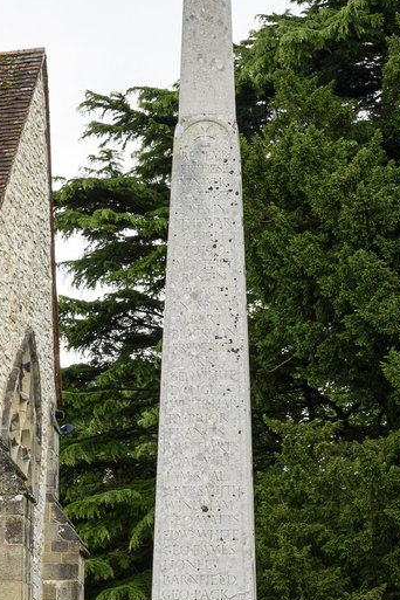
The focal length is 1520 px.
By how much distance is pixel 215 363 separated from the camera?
7.44m

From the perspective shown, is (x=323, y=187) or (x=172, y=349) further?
(x=323, y=187)

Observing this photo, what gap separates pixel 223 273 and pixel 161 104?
24.3 metres

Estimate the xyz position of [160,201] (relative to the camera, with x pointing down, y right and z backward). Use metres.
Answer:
(-2.01, -0.80, -31.12)

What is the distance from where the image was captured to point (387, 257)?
84.0 ft

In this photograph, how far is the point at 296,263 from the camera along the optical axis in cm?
2587

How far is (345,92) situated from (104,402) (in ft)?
26.0

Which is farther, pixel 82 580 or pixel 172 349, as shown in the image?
pixel 82 580

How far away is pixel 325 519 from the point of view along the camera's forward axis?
2359 centimetres

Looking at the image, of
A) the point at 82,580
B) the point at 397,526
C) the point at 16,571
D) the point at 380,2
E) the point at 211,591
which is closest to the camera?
the point at 211,591

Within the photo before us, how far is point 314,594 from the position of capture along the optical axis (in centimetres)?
2299

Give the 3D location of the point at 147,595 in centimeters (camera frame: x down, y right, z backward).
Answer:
(533, -94, -2721)

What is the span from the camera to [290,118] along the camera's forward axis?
90.2 feet

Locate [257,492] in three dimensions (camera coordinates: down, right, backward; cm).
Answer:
(315, 95, -2474)

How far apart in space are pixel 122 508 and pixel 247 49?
9424 millimetres

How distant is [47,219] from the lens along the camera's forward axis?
792 inches

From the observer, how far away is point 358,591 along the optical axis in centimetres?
2312

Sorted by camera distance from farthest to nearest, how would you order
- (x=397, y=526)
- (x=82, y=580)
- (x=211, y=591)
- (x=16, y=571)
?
(x=397, y=526)
(x=82, y=580)
(x=16, y=571)
(x=211, y=591)

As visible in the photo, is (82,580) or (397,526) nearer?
(82,580)

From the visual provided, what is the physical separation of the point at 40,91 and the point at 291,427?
7.90 m

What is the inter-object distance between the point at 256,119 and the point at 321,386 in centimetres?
631

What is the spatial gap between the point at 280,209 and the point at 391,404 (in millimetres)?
3892

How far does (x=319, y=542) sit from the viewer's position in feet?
77.1
